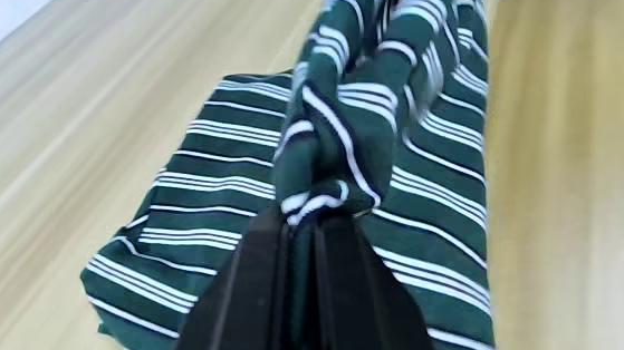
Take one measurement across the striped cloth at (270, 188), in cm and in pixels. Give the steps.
Real size ~ 19.5 cm
Endpoints: (147, 194), (484, 178)
Apparent size = sqrt((484 - 147)**2 + (194 - 178)**2) = 337 px
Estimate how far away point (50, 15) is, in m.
0.571
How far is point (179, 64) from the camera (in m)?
0.353
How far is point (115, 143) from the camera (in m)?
0.303
